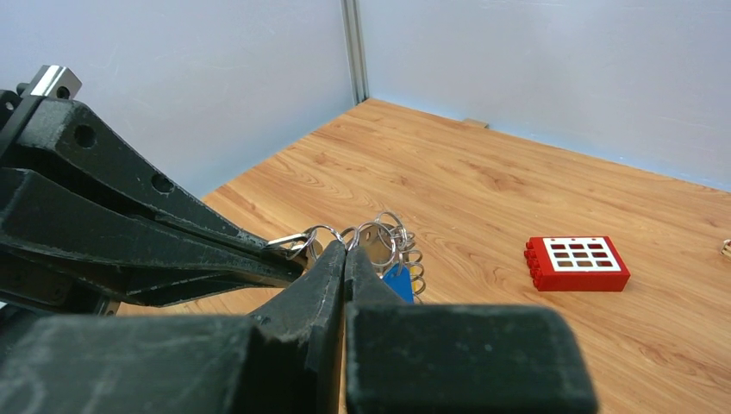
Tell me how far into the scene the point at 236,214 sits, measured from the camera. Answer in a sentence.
From where the picture was taken, the point at 236,214 is about 64.0 centimeters away.
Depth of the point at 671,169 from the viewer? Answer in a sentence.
The photo places the point at 671,169 at a depth of 58.8 centimeters.
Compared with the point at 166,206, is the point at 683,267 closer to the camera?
no
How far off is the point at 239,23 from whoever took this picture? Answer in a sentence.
As far as I can tell, the point at 239,23 is 68.9 centimeters from the camera.
